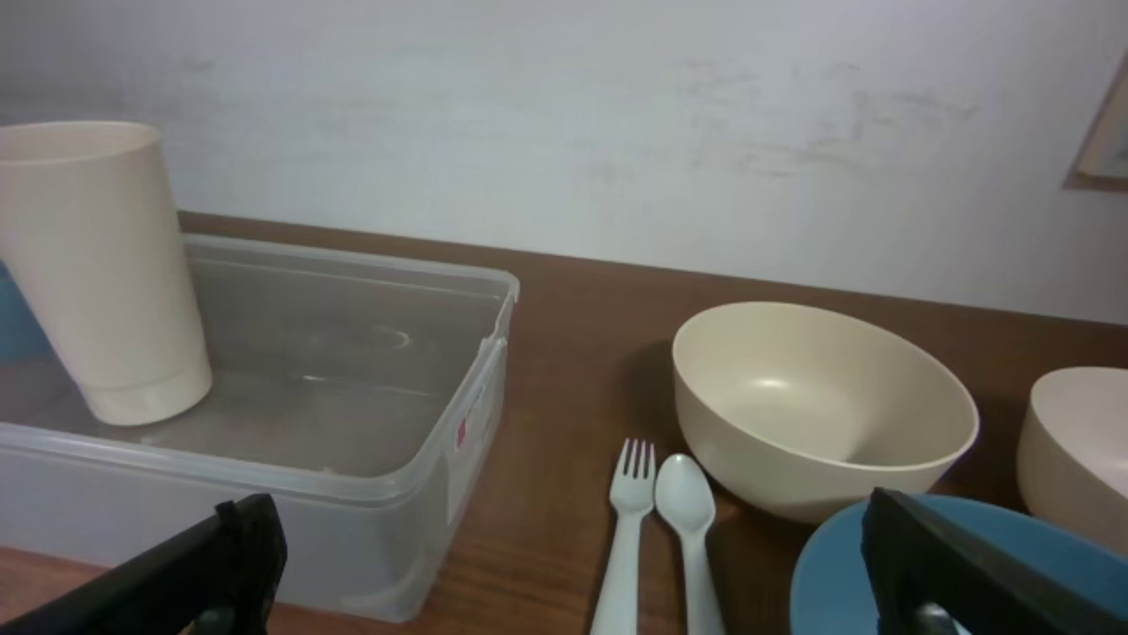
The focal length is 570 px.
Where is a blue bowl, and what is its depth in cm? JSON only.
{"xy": [832, 598], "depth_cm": 22.7}
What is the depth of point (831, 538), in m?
0.23
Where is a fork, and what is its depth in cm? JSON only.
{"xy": [631, 484], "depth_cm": 33.0}
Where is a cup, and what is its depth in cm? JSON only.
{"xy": [92, 249], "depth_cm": 30.1}
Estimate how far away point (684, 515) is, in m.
0.31
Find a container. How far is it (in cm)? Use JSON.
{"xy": [342, 422], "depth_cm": 37.4}
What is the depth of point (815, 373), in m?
0.41
